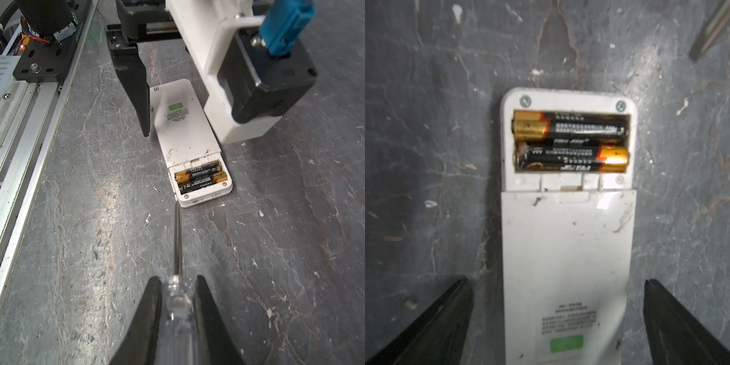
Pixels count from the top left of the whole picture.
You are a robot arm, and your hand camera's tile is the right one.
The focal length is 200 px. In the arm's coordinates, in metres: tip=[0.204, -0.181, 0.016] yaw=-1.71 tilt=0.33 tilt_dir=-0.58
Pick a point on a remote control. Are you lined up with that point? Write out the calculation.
Remote control: pixel (565, 252)
Going straight down, the gripper lands at: (554, 294)
Offset right in the image ~ 0.004 m
Offset up in the image ~ 0.023 m
Image right, in the arm's axes = (cos(yaw), sin(yaw)) = (cos(-1.71), sin(-1.71)) = (-0.139, -0.990)
Image up, in the arm's axes = (-sin(yaw), cos(yaw)) = (0.990, -0.139)
Move = offset right * image right + offset up * image up = 0.004 * (-0.139, -0.990) + 0.023 * (0.990, -0.139) = (0.022, -0.007) m
Target = tip + move = (0.204, -0.181) + (0.022, -0.007) = (0.226, -0.188) m
Distance to move = sqrt(0.022**2 + (-0.007)**2) = 0.023 m
Lined up (within 0.02 m)? 0.023 >= 0.02, so no
